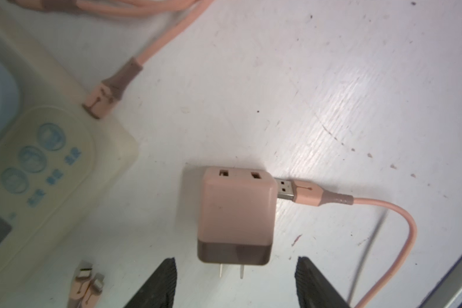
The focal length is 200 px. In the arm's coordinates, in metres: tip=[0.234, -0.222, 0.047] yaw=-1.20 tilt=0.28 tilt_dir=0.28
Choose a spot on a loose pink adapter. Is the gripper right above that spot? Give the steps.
Loose pink adapter: at (235, 220)
Spot straight below the gripper: (238, 253)
Error right in the image ≈ 0.000 m
Error up in the image ≈ 0.018 m
Image right, in the arm's axes = (cos(yaw), sin(yaw)) = (cos(-1.20), sin(-1.20)) = (0.362, -0.932)
Image up, in the arm's axes = (-sin(yaw), cos(yaw)) = (0.932, 0.362)
Move = error right · image right + error up · image up = 0.000 · (0.362, -0.932) + 0.018 · (0.932, 0.362) = (0.017, 0.007) m
New position = tip + move = (0.234, -0.222) + (0.017, 0.007) = (0.251, -0.215) m
Length of the move = √(0.017² + 0.007²) = 0.018 m
Lined up (within 0.02 m)? 0.018 < 0.02, so yes
